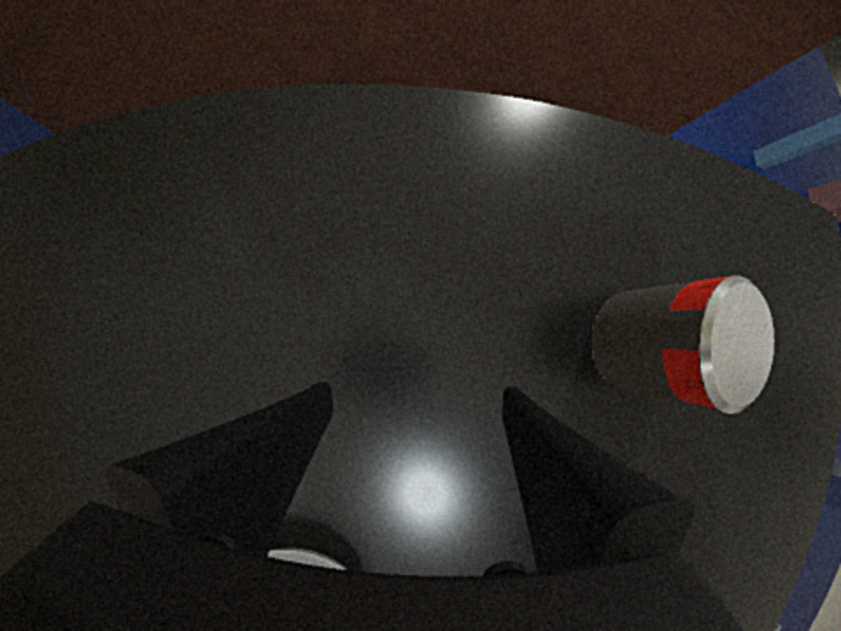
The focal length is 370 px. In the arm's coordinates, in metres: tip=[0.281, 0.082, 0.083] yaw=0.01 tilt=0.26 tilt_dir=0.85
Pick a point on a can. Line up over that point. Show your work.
Can: pixel (687, 342)
Spot straight below the gripper: (400, 371)
Error right in the picture ~ 0.131 m
Error up in the picture ~ 0.021 m
Picture right, in the arm's axes = (cos(yaw), sin(yaw)) = (cos(0.01), sin(0.01)) = (1.000, 0.010)
Picture up, in the arm's axes = (-sin(yaw), cos(yaw)) = (-0.010, 1.000)
Move = error right * picture right + error up * picture up = 0.131 * (1.000, 0.010) + 0.021 * (-0.010, 1.000) = (0.131, 0.022) m
New position = tip + move = (0.281, 0.082) + (0.131, 0.022) = (0.412, 0.104) m
Distance to move = sqrt(0.131**2 + 0.022**2) = 0.133 m
Lined up before the move (within 0.02 m)? 0.133 >= 0.02, so no
